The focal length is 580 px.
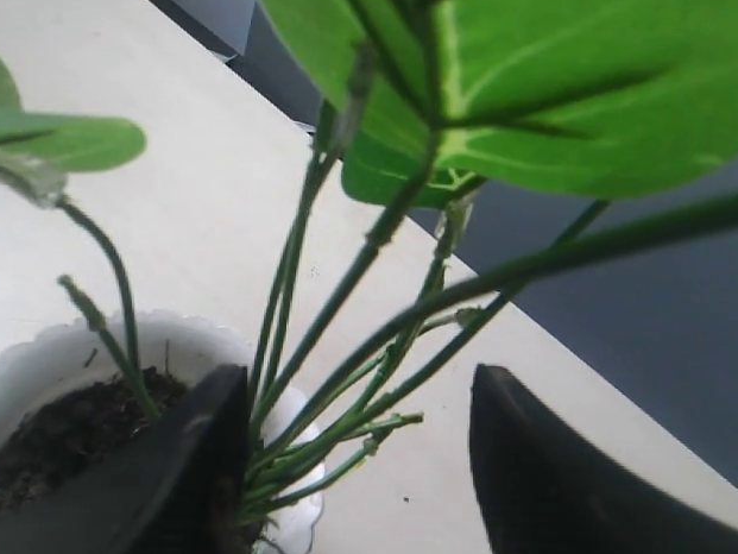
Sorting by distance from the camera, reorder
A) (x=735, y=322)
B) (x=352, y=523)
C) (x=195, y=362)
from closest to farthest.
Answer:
(x=195, y=362) < (x=352, y=523) < (x=735, y=322)

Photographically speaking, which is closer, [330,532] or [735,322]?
[330,532]

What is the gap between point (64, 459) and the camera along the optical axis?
8.60 inches

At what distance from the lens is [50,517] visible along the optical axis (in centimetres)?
6.7

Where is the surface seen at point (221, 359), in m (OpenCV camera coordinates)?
(-0.060, 0.034, 0.242)

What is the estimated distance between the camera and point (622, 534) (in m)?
0.07

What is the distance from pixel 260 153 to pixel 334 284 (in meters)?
0.15

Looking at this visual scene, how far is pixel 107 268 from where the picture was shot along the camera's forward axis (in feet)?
1.16

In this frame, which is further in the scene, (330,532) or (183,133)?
(183,133)

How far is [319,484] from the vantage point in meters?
0.21

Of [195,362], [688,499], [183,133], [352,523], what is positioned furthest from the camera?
[183,133]

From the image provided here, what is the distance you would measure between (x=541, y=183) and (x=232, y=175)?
0.39 m

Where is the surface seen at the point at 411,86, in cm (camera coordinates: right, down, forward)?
(0.6, -2.7, 8.1)

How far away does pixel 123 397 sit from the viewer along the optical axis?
0.23 metres

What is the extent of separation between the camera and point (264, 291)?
379 mm

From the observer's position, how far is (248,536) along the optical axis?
202mm

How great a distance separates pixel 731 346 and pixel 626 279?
11.4 cm

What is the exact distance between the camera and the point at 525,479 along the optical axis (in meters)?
0.09

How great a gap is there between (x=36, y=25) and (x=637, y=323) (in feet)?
2.15

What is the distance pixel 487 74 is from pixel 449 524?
0.930 feet

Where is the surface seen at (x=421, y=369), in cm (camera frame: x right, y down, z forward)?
(3.2, 5.6, 36.3)

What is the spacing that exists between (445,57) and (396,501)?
27.6cm

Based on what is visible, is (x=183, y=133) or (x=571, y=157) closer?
(x=571, y=157)
